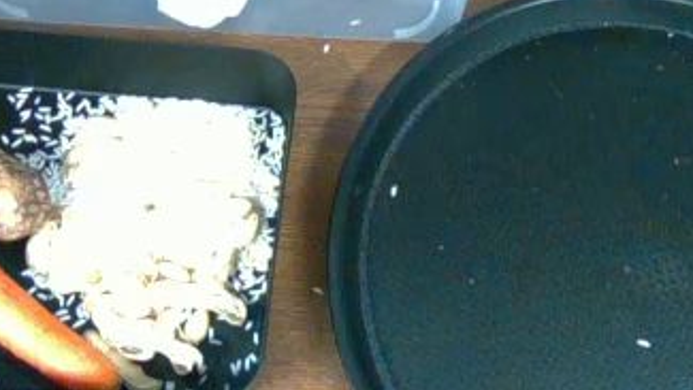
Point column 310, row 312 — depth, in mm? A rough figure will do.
roughly 364 millimeters

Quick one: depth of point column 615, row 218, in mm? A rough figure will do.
roughly 378 millimeters

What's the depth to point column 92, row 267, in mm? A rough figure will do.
roughly 363 millimeters

